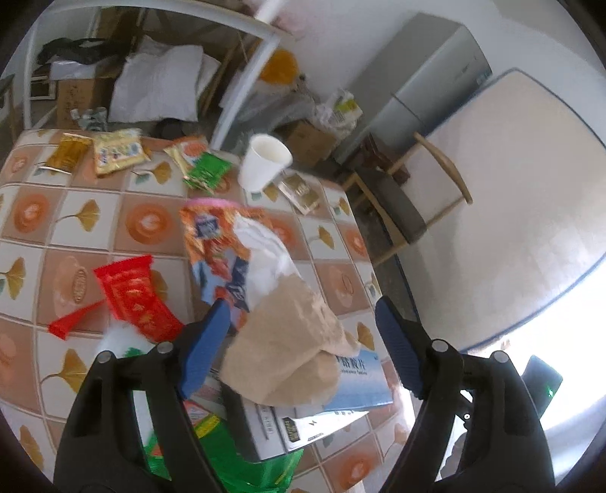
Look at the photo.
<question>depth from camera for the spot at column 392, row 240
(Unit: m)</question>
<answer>Around 1.60 m</answer>
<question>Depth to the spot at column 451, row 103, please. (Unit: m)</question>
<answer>Around 1.34 m</answer>
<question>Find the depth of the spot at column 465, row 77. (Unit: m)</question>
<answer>Around 1.12 m</answer>
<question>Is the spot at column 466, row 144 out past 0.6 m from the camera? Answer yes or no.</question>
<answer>Yes</answer>
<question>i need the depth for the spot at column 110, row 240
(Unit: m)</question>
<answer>Around 0.21 m</answer>
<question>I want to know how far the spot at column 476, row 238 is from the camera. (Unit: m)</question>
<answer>Around 1.11 m</answer>
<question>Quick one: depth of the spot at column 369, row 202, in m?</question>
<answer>Around 1.61 m</answer>
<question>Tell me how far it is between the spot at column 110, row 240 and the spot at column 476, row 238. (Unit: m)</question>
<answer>Around 1.54 m</answer>
